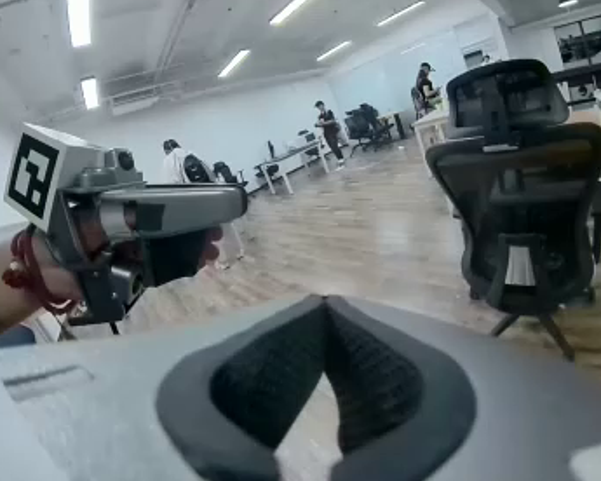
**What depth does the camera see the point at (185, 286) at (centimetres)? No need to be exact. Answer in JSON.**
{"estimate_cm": 309}

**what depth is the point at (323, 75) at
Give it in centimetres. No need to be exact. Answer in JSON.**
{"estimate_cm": 574}

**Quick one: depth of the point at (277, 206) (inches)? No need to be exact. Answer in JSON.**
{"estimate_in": 195}

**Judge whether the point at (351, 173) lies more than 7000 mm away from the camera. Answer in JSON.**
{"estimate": false}

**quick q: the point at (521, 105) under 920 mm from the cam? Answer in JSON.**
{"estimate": true}

